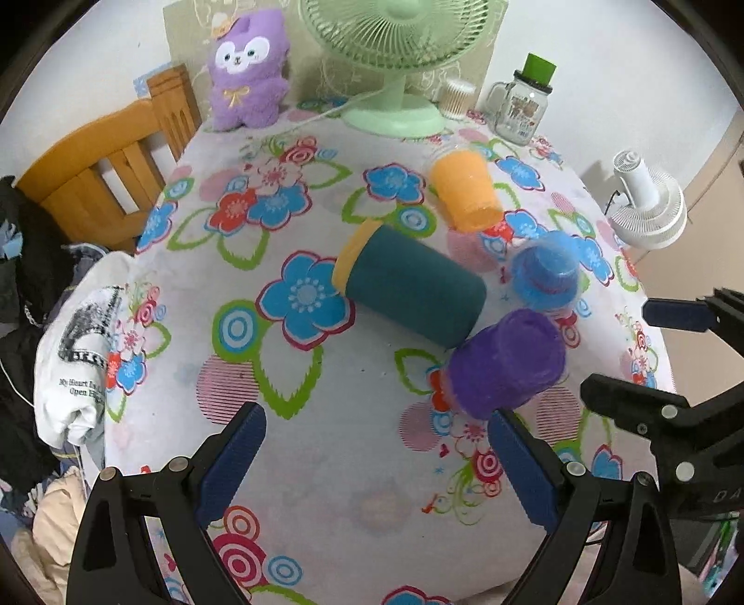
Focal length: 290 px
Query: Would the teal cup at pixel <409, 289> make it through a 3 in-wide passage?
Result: Yes
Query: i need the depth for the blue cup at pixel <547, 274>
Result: Roughly 9.1 in
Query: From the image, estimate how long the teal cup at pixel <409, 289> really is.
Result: Roughly 4.3 in
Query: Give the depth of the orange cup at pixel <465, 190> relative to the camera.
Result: Roughly 9.9 in
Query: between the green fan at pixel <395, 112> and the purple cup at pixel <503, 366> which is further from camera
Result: The green fan
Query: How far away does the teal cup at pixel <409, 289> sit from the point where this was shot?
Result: Roughly 7.8 in
